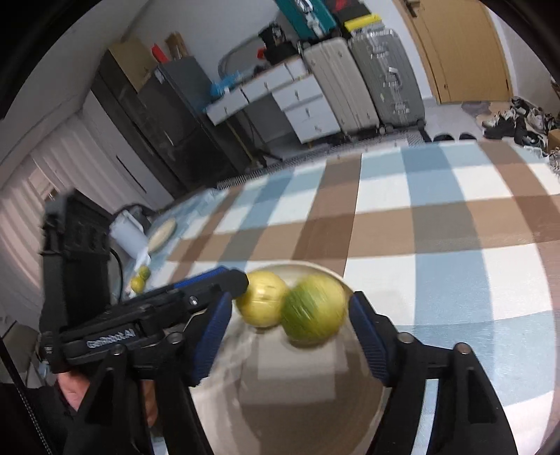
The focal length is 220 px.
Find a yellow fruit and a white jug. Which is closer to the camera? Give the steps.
Yellow fruit: pixel (264, 298), depth ~ 16.2 cm
White jug: pixel (127, 237), depth ~ 87.2 cm
Compare the depths: 16.2 < 87.2
Closer to the camera: yellow fruit
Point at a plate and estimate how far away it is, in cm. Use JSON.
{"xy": [297, 392], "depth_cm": 13.4}
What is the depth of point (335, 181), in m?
0.306
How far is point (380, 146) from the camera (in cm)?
123.6
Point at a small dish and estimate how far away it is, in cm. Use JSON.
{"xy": [161, 233], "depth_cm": 85.0}
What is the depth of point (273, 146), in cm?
215.9
